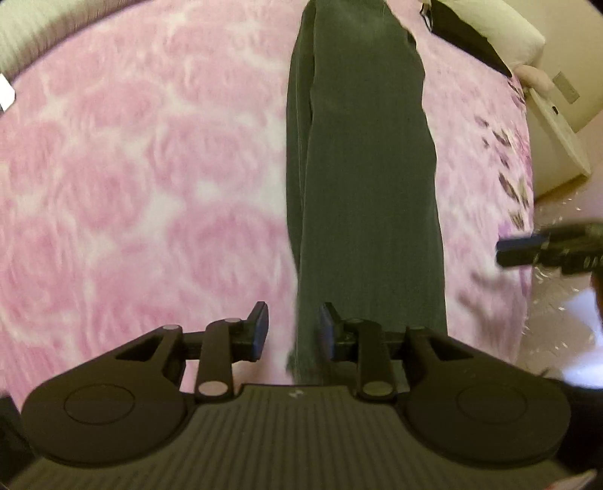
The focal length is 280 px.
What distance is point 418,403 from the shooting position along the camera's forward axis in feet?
0.170

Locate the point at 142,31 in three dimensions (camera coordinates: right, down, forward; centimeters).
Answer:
(-27.9, -37.9, 33.6)

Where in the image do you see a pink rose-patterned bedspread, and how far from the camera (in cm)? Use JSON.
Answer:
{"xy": [150, 181], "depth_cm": 24.7}

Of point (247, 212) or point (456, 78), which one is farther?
point (456, 78)

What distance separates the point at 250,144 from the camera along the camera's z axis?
289mm

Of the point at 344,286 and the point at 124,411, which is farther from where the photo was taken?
the point at 344,286

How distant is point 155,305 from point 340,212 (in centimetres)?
18.8

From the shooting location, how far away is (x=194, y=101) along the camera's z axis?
296 mm

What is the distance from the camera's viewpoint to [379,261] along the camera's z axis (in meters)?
0.251

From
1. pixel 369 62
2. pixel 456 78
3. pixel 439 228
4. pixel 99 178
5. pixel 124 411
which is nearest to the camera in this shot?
pixel 124 411

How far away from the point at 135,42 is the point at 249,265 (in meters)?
0.435

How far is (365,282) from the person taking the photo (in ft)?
0.783

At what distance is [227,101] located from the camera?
0.307m

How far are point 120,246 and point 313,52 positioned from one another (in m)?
0.393

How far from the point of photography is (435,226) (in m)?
0.297

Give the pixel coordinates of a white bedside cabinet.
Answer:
[557, 136]

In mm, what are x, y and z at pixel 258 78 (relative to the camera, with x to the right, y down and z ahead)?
(-52, -224, 335)

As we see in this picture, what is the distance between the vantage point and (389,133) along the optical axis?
1.045 ft

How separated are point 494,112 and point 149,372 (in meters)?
0.758
